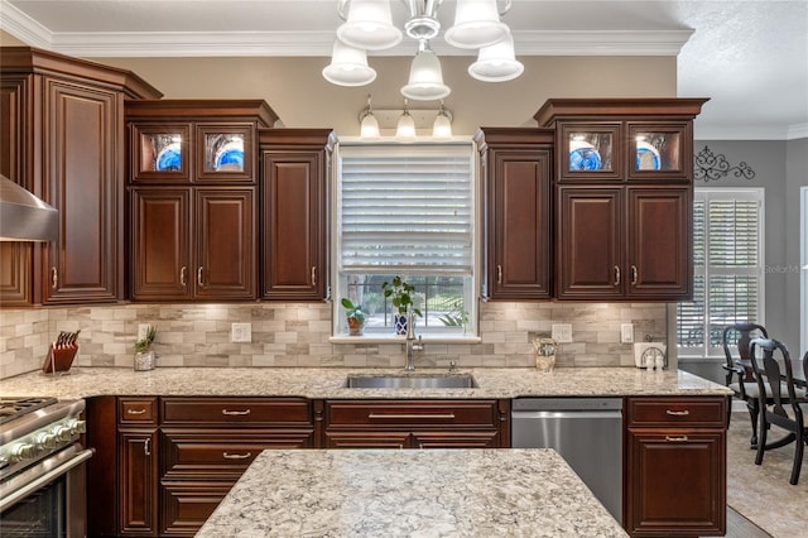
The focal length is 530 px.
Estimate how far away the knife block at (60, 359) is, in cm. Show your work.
Edges: (43, 372), (77, 345)
Actual span ≈ 26.1 cm
Span in the image = √((77 - 43)² + (372 - 345)²) = 43 px
Distance = focal length · actual span / span in the image = 530 · 26.1 / 43 = 321.7 cm
